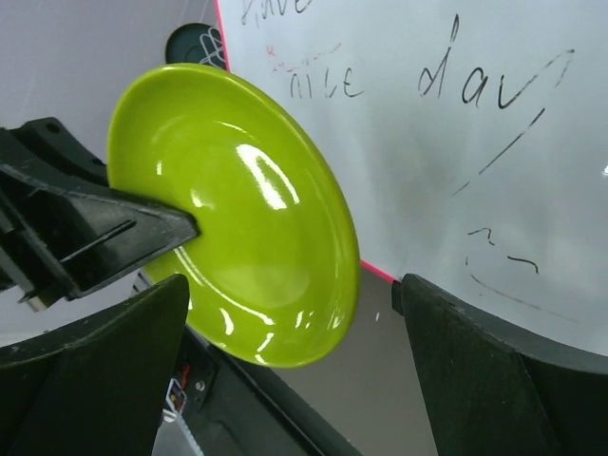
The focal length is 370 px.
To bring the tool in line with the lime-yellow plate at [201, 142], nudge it left.
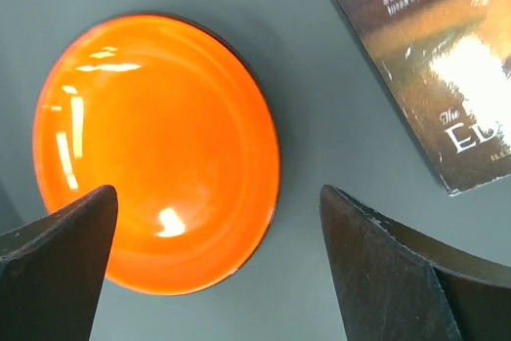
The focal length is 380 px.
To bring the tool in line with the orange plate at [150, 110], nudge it left.
